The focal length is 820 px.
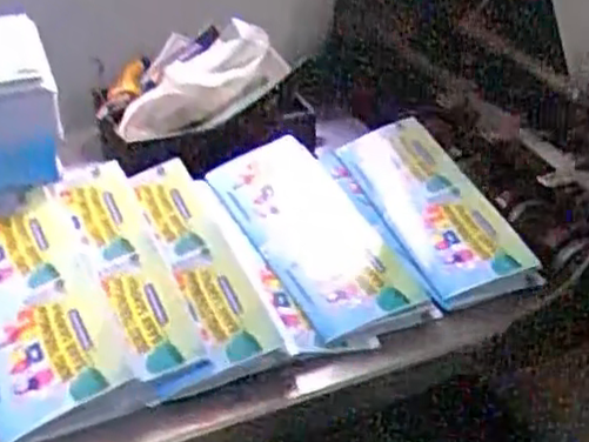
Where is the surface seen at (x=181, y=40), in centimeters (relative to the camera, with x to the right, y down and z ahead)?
(-13.6, -22.5, 111.1)

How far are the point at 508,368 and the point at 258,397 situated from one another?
0.226 metres

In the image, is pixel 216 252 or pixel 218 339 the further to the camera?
pixel 216 252

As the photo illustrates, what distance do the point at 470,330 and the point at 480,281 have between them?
0.074 metres

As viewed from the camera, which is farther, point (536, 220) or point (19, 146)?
point (19, 146)

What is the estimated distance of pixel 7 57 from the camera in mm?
947

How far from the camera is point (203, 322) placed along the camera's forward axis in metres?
0.724

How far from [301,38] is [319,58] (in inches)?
1.69

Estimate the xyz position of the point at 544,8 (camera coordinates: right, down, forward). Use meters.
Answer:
(0.273, -0.231, 0.887)

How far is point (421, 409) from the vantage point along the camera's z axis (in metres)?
0.716

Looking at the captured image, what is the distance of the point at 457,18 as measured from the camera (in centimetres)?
109.3

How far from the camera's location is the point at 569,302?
29.21 inches

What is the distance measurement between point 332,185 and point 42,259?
31.7 cm

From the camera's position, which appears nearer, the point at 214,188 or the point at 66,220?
the point at 66,220

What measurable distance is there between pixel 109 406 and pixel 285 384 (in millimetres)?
140

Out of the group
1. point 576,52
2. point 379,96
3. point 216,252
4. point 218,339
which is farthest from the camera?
point 379,96

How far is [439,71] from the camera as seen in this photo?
1203 mm

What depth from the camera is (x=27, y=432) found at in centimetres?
65.7

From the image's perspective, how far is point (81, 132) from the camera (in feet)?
3.708

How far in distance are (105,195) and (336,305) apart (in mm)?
273

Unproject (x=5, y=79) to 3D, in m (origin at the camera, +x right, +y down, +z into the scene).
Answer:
(-0.296, -0.144, 0.948)

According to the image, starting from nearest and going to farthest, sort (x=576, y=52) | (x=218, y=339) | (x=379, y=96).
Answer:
(x=218, y=339) → (x=576, y=52) → (x=379, y=96)

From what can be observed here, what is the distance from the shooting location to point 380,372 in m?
0.717
